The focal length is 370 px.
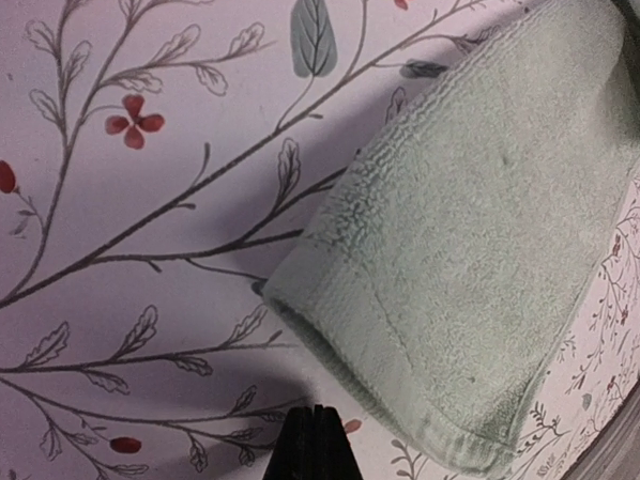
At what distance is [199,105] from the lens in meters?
0.08

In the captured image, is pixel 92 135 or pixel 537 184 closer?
pixel 92 135

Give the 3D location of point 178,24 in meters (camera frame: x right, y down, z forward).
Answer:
(-0.033, -0.051, 0.071)

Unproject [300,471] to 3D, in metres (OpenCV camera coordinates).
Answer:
(-0.004, 0.048, 0.065)

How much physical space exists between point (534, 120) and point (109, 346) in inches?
6.17

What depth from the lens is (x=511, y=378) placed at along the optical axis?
0.13 meters

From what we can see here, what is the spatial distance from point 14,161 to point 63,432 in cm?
6.6

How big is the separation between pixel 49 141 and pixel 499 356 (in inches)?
6.13

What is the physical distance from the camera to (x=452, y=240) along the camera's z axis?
10.6 centimetres

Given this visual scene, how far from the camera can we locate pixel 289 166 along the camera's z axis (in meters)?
0.09

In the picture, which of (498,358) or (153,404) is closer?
(153,404)

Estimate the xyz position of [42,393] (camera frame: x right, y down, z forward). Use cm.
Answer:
(-6.7, 3.7, 6.5)

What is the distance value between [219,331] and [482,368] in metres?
0.09

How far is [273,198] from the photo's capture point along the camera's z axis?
0.09 meters

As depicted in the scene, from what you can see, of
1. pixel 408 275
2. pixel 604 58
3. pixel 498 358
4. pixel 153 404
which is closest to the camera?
pixel 153 404

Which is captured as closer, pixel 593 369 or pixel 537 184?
pixel 537 184

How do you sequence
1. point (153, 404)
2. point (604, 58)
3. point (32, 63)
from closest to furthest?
point (32, 63) → point (153, 404) → point (604, 58)

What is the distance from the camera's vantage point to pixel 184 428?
0.267ft

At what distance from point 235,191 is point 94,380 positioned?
0.06 metres

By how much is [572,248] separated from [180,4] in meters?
0.18

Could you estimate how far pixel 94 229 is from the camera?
0.07 metres

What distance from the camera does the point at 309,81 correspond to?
86 mm

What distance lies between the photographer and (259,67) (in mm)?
80
